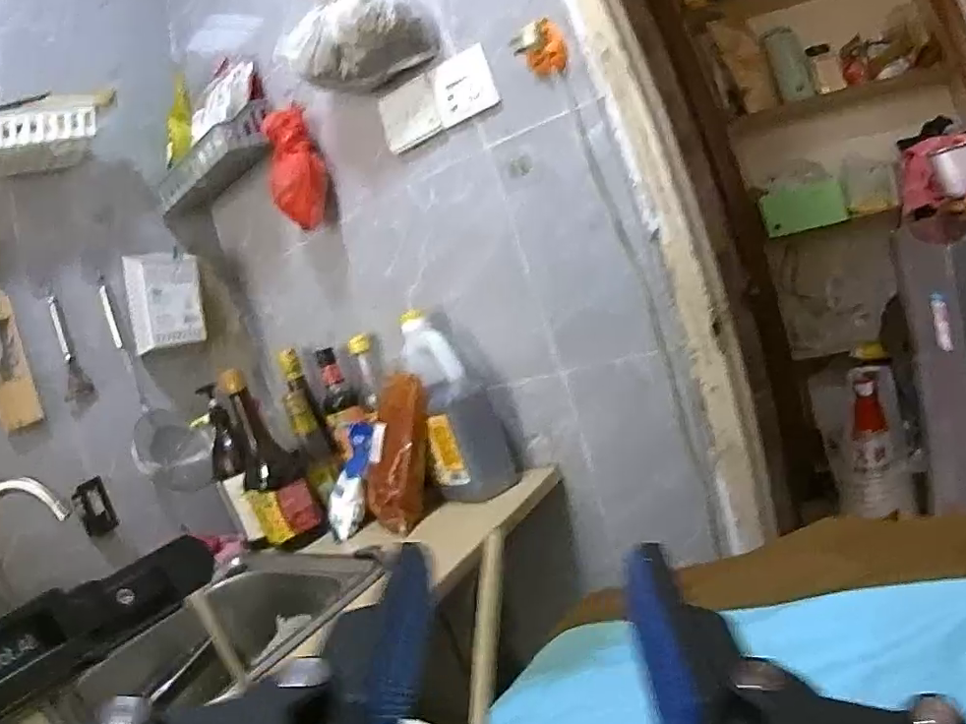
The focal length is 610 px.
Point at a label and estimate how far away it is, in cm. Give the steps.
Position in the image: (447, 462)
Opposite edges: (431, 415), (454, 486)
Span in pixels = sqrt((454 - 431)^2 + (486 - 415)^2) = 75 px
Physical span: about 9.6 cm
Depth = focal length * physical span / span in pixels = 610 * 9.6 / 75 = 78.1 cm
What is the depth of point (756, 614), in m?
0.331
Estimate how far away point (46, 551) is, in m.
0.653
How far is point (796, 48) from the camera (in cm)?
149.9
